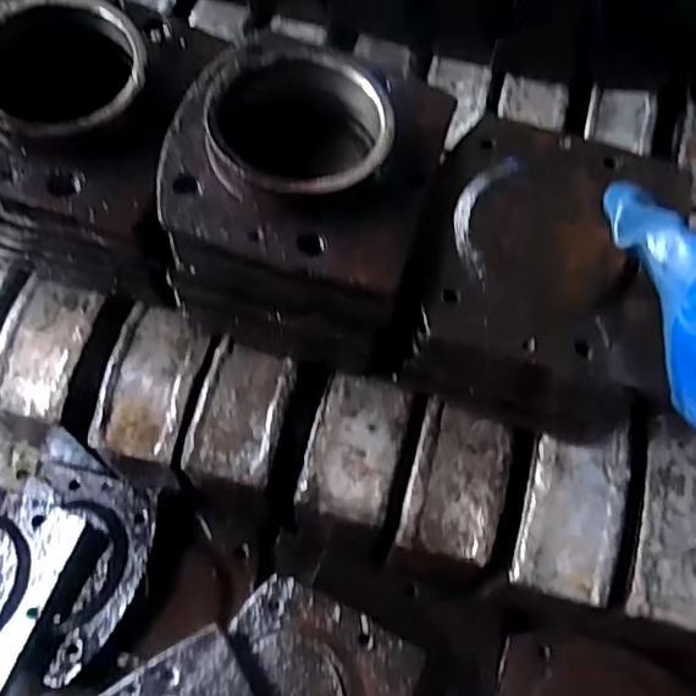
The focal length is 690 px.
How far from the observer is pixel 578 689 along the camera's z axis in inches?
20.14

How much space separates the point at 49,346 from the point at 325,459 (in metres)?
0.21

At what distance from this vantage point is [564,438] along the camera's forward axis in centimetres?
45.4

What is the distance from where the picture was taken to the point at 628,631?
0.56 m

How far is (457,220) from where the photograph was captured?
39.3cm

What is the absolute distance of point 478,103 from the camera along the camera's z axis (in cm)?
60.7

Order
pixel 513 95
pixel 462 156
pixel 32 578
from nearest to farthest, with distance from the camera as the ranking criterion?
pixel 462 156
pixel 32 578
pixel 513 95

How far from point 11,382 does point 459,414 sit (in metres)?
0.31

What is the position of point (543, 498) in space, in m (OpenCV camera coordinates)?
(0.125, 0.096, 0.439)

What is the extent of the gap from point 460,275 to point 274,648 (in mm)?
310

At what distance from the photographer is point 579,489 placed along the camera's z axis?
440mm

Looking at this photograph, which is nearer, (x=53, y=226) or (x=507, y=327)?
(x=507, y=327)

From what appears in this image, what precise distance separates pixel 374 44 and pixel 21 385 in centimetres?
42.1

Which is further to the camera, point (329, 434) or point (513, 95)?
point (513, 95)

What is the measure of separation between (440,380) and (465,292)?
3.75 inches

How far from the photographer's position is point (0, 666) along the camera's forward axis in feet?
1.69

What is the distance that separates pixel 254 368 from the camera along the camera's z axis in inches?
18.76

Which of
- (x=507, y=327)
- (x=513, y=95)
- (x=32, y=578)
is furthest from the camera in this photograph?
(x=513, y=95)

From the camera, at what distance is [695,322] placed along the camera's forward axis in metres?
0.32

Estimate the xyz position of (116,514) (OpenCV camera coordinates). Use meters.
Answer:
(-0.194, 0.140, 0.578)

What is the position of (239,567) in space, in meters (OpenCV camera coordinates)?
(-0.090, 0.182, 0.572)

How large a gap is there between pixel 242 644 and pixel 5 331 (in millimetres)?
284

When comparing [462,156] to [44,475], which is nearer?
[462,156]
